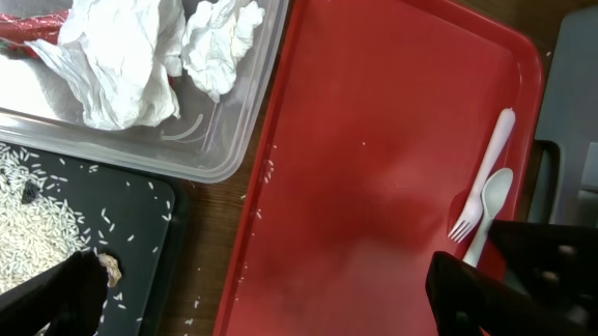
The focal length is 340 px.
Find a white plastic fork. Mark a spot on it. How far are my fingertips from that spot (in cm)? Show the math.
Where the fingertips would meet: at (263, 269), depth ≈ 9.5 cm
White plastic fork: at (472, 211), depth ≈ 35.1 cm
Ahead = object depth - fingertip depth = 35.1 - 9.5 = 25.6 cm
Right of the fingertips ≈ 21.6 cm
Down from the fingertips ≈ 3.0 cm
Straight-line distance = √(ahead² + right² + down²) = √(25.6² + 21.6² + 3.0²) = 33.6 cm
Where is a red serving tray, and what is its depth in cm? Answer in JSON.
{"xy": [403, 72], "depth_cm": 33.8}
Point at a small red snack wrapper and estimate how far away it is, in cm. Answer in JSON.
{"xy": [2, 30], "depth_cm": 22.5}
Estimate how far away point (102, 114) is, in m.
0.230
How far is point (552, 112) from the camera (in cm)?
38.0
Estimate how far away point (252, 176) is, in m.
0.294
